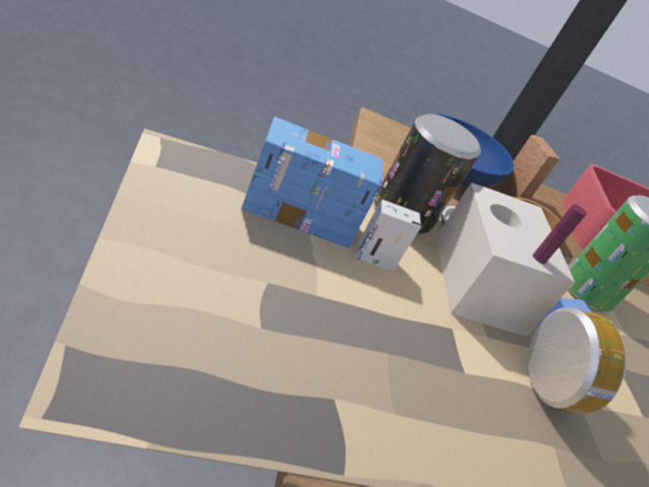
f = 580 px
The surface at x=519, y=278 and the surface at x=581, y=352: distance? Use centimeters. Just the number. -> 8.5
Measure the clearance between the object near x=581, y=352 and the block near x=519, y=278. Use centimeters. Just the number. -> 1.8
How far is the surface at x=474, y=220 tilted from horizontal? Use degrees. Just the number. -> 90
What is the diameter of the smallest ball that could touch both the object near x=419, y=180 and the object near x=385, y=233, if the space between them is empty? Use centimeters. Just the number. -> 4.9
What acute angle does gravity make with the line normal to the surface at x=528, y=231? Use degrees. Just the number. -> 0
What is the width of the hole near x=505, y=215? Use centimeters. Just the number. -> 3.6
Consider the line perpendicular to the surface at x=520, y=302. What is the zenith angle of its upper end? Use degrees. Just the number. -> 90
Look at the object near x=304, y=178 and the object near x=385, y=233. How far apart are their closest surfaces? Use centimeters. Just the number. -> 0.8
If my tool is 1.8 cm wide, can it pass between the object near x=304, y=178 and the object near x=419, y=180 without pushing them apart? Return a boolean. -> true
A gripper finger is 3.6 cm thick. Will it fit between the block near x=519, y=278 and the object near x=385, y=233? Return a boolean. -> true
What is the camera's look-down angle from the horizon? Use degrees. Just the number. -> 36
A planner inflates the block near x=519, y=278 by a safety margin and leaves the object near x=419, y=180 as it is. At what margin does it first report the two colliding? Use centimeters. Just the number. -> 0.8
